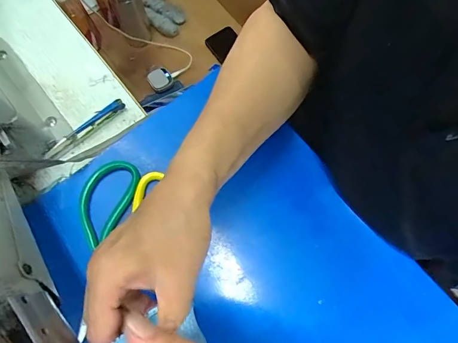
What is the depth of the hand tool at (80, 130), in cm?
40.8
